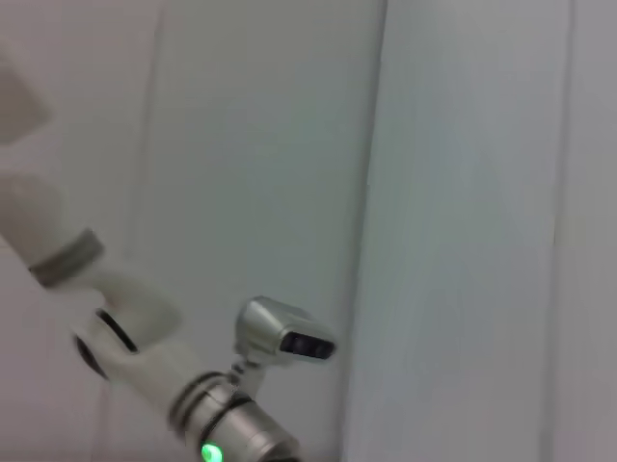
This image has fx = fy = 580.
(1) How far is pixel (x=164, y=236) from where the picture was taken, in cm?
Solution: 86.4 cm.
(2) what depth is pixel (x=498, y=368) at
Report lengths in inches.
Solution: 29.9 in.
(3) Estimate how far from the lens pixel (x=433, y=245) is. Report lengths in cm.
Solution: 86.7 cm.
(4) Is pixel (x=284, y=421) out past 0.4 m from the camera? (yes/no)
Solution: Yes.
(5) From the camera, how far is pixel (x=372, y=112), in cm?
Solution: 101.7 cm.
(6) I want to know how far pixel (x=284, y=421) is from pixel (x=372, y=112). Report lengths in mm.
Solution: 540 mm.
